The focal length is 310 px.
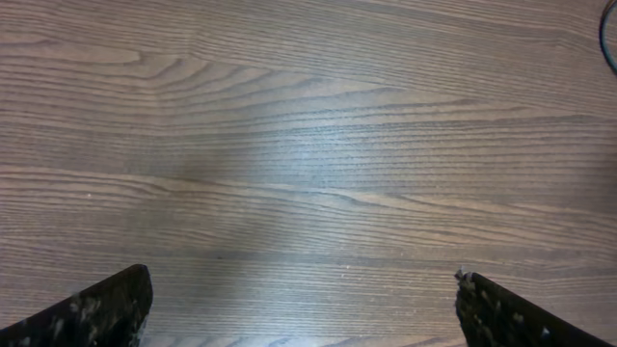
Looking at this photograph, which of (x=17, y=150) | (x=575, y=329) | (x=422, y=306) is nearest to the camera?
(x=575, y=329)

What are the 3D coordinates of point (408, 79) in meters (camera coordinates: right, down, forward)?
(0.113, -0.109, 0.359)

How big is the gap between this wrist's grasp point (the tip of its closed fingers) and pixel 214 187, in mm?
251

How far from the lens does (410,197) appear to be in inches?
14.19

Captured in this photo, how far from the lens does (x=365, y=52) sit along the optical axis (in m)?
0.351

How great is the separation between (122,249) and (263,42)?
0.844ft

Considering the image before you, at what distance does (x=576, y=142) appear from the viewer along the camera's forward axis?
39.5cm

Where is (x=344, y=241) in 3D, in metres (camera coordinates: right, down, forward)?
(0.039, 0.075, 0.349)

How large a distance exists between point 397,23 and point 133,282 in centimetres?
37.0

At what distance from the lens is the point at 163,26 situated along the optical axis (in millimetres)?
318

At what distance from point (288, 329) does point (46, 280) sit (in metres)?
0.245

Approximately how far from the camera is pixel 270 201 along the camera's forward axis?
335 millimetres

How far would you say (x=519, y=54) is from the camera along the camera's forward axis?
38.2cm

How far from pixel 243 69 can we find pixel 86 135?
0.169 meters

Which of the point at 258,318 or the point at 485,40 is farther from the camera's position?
the point at 485,40

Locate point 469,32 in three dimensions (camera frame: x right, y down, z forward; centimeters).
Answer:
(19.1, -17.0, 37.1)

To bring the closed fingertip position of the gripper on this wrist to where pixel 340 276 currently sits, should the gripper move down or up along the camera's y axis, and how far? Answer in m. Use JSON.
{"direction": "down", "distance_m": 0.080}

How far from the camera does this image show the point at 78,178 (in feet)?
1.003

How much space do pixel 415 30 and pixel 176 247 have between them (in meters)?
0.356

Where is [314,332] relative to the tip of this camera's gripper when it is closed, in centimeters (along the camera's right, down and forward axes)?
(0.7, 14.1, 24.9)

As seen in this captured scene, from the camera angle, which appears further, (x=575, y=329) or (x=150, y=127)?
(x=150, y=127)

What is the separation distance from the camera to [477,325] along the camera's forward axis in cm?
8.6

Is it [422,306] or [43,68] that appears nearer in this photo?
[43,68]

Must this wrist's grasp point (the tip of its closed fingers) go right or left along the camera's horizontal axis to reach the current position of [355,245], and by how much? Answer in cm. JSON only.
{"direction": "right", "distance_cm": 5.2}

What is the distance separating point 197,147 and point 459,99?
303 millimetres

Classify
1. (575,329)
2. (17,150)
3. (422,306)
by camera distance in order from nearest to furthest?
(575,329), (17,150), (422,306)

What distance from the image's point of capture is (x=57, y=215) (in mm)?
303
